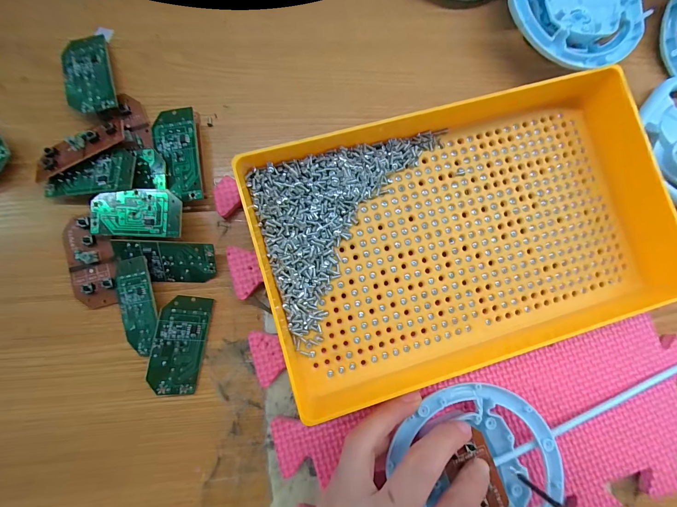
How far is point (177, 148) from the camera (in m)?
0.191
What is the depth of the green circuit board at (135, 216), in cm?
18.5
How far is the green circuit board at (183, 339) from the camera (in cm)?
18.7
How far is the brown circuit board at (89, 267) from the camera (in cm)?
19.0
